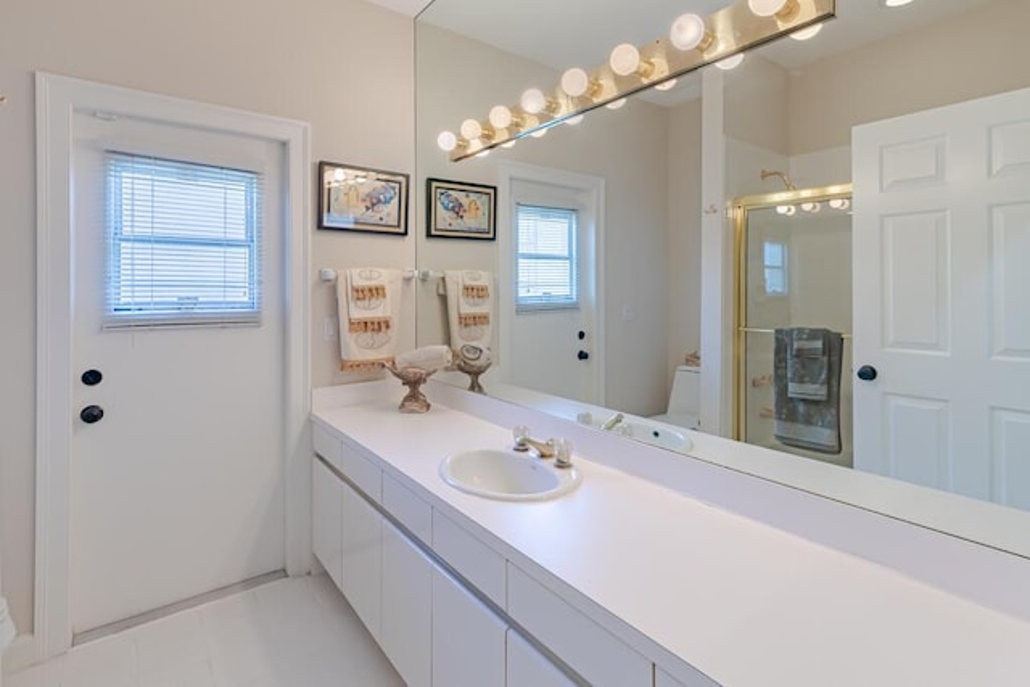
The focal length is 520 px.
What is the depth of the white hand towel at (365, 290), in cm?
246.5
